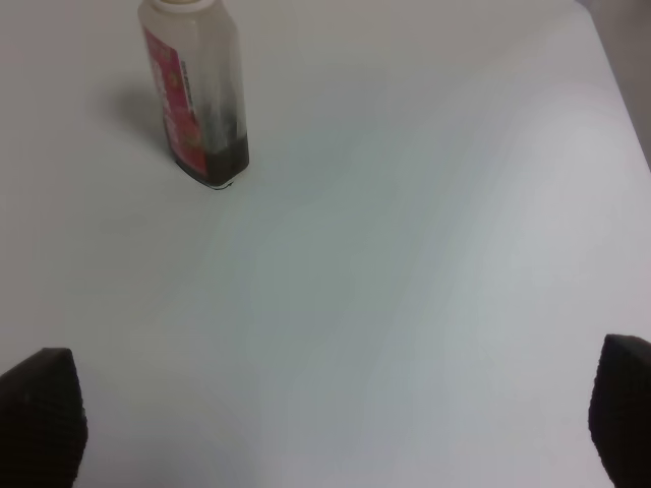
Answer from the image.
camera-to-pixel (255, 42) distance: 571 mm
pixel (255, 42) / pixel (471, 131) distance: 213 mm
pixel (496, 102) camera distance: 556 mm
depth to pixel (26, 249): 408 mm
real distance pixel (238, 405) to pixel (185, 450): 38 mm
more distant of pixel (185, 450) / pixel (471, 131): Pixel (471, 131)
pixel (203, 168) camera distance: 430 mm
measured depth of pixel (238, 405): 361 mm
